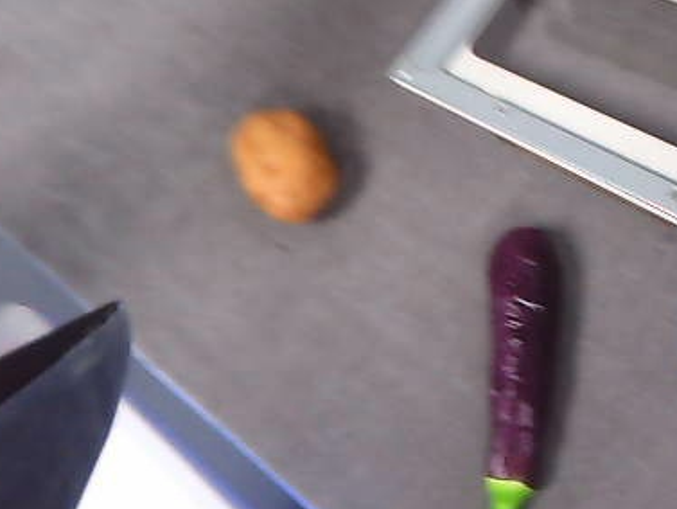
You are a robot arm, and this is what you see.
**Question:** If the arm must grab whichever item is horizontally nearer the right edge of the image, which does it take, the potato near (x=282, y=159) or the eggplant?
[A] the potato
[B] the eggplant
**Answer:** [B]

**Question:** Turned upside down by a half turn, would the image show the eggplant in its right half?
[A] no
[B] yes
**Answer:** [A]

